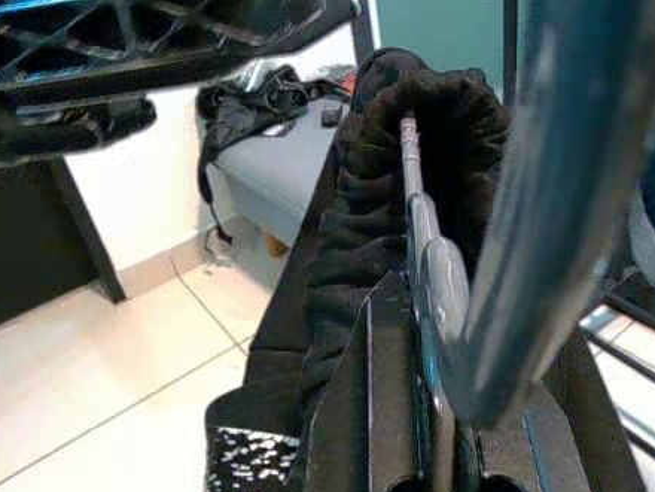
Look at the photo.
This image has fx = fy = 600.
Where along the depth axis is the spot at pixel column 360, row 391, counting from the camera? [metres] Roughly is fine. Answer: 0.08 metres
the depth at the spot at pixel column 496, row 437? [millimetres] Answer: 68 millimetres
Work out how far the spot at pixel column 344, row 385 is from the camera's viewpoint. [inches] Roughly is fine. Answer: 3 inches
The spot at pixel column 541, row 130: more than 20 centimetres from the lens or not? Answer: no
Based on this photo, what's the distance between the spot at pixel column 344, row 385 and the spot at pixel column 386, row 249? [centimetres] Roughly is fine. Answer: 6 centimetres
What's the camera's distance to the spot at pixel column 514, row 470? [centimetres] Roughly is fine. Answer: 7 centimetres
